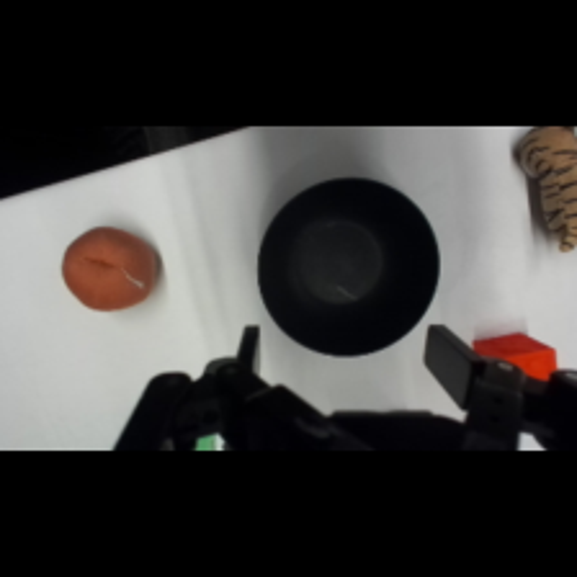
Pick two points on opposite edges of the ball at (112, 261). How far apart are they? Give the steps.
Physical size: about 8.8 cm
Opposite edges: (112, 227), (112, 310)
Size in the image = 310 - 227 = 83 px
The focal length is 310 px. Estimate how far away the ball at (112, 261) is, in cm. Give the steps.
Distance = focal length * physical size / size in the image = 310 * 8.8 / 83 = 32.9 cm
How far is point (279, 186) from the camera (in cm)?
35.6
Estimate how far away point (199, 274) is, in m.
0.381
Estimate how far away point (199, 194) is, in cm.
36.4
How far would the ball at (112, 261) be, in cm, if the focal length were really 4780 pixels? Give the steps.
Distance = focal length * physical size / size in the image = 4780 * 8.8 / 83 = 506.8 cm
